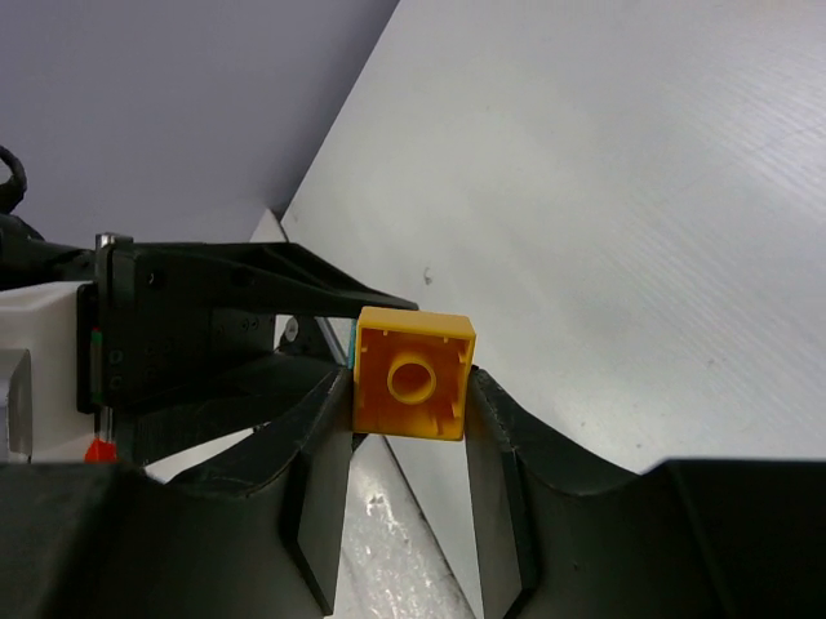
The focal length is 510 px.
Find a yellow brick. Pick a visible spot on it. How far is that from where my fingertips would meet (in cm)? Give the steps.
Where the fingertips would meet: at (408, 378), depth ≈ 14.9 cm
Yellow brick: at (413, 372), depth ≈ 14.1 cm
Ahead = object depth − fingertip depth = 14.1 − 14.9 = -0.8 cm
Right of the fingertips ≈ 0.1 cm
Down from the fingertips ≈ -0.3 cm
Total distance = √(ahead² + right² + down²) = √((-0.8)² + 0.1² + (-0.3)²) = 0.9 cm
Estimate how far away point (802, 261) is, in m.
0.272
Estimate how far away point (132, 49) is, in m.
0.523
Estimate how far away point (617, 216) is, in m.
0.351
